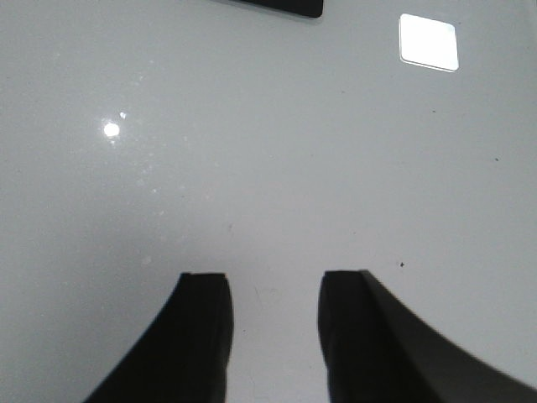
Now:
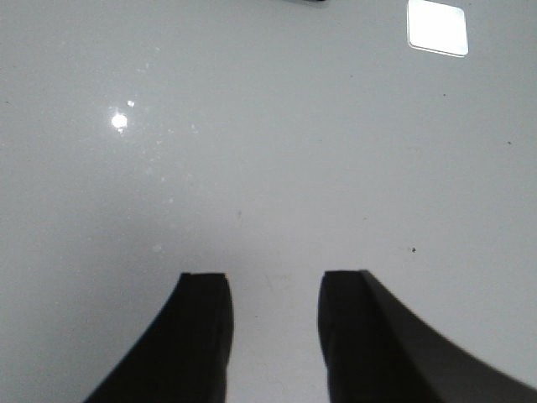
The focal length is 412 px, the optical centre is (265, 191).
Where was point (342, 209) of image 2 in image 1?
[333, 223]
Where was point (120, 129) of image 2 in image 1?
[112, 141]
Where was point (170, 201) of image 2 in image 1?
[161, 213]
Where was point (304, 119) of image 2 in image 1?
[296, 133]
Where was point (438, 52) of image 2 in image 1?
[429, 67]
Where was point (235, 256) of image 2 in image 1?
[225, 269]
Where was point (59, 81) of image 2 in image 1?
[53, 92]
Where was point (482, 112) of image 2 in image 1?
[473, 127]
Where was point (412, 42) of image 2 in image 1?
[404, 56]
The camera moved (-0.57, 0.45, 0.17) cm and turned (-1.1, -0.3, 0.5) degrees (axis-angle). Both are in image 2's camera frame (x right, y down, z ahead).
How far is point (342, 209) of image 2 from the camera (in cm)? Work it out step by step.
In image 1: (333, 223)
Lens distortion: small
Corrected for the turn = (333, 223) rotated by (1.1, 0.3, -0.5) degrees = (335, 214)
Disparity in x = 335 - 342 = -7 px, too small to triangulate
Depth by eye: about 35.7 cm
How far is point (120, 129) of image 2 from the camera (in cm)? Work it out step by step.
In image 1: (112, 141)
Lens distortion: small
Corrected for the turn = (112, 141) rotated by (1.1, 0.3, -0.5) degrees = (114, 134)
Disparity in x = 114 - 120 = -6 px, too small to triangulate
Depth by eye: about 35.4 cm
